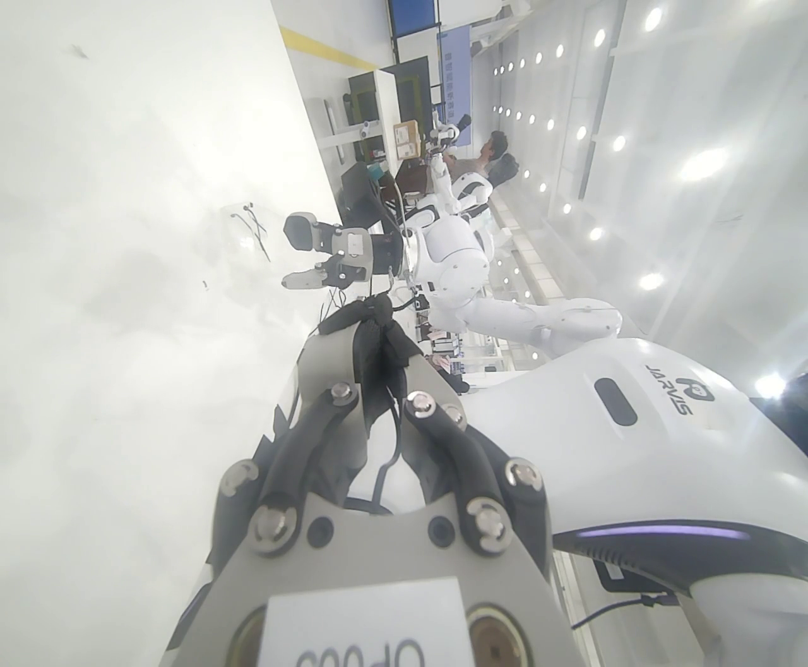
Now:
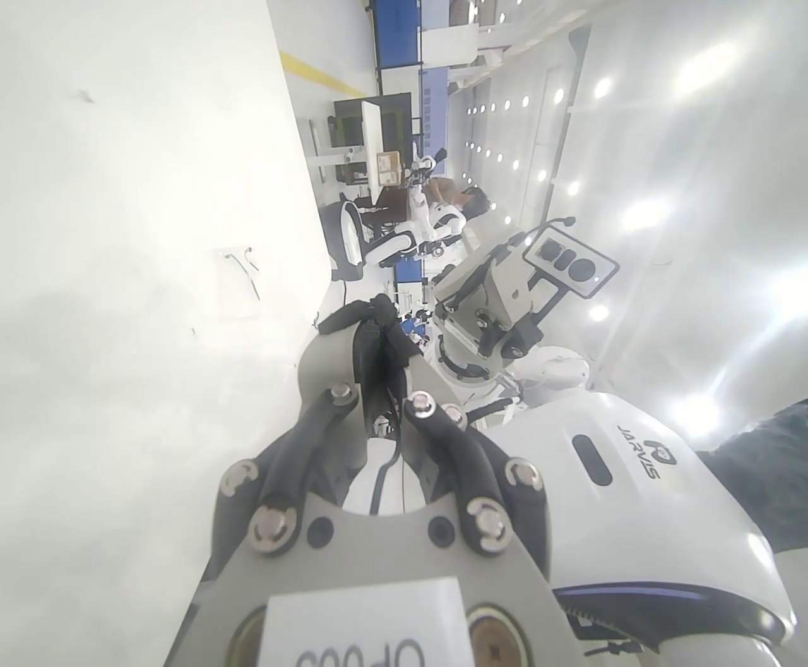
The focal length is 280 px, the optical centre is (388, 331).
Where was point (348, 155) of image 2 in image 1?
[363, 130]
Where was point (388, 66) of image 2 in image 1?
[404, 33]
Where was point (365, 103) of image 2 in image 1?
[378, 73]
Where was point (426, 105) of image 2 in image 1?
[447, 71]
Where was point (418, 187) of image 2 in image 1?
[438, 156]
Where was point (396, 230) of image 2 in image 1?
[418, 205]
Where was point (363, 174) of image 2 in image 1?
[382, 151]
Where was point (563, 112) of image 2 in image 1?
[605, 56]
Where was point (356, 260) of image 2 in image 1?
hidden
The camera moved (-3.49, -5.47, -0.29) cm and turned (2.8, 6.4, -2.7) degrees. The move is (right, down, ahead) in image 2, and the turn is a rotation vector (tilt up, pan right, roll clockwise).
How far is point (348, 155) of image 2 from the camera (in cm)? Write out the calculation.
Match in image 1: (363, 130)
Lens distortion: small
Without the rotation = (363, 130) rotated by (-2.8, -6.4, 2.7) degrees = (341, 146)
Parallax in y = 146 - 155 = -9 px, too small to triangulate
Depth by eye: about 195.7 cm
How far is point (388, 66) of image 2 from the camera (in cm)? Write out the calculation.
Match in image 1: (404, 33)
Lens distortion: small
Without the rotation = (404, 33) rotated by (-2.8, -6.4, 2.7) degrees = (386, 62)
Parallax in y = 62 - 66 = -4 px, too small to triangulate
Depth by eye: about 462.8 cm
